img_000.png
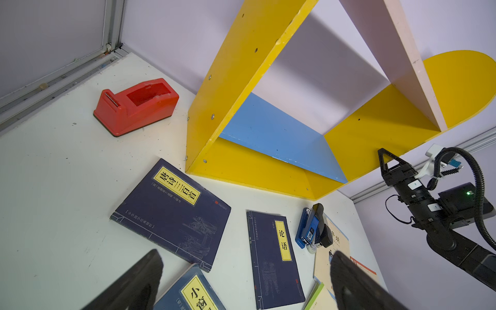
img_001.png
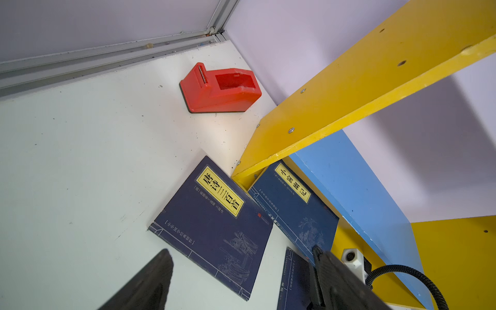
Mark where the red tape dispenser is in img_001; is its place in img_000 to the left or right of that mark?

left

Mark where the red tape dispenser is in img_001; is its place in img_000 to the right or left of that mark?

left

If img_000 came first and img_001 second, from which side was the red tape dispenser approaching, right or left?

left

